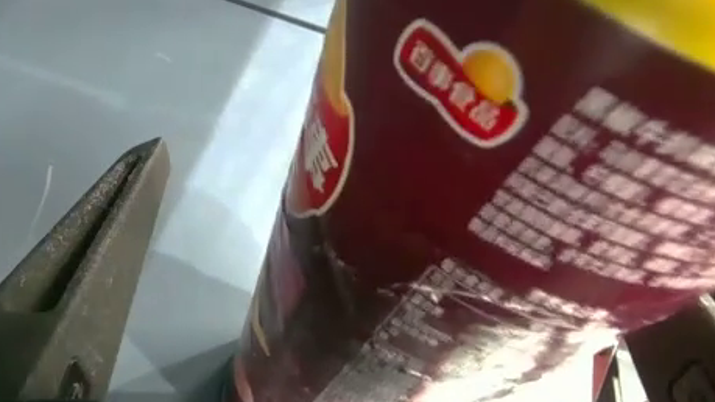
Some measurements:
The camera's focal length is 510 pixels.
Q: Between pixel [39, 11] and pixel [184, 89], how far is it?
A: 2 inches
B: 3 inches
C: 6 inches
D: 11 inches
A: B
Q: At what distance from the camera does pixel [145, 33] appear?
A: 10 inches
B: 4 inches
C: 6 inches
D: 15 inches
A: A
Q: Which has the larger distance to the camera, pixel [189, 223] or pixel [94, 374]?
A: pixel [94, 374]
B: pixel [189, 223]
A: B
Q: Tell me which of pixel [80, 365] and pixel [39, 11] is more distant from the lens.
A: pixel [80, 365]
B: pixel [39, 11]
A: B
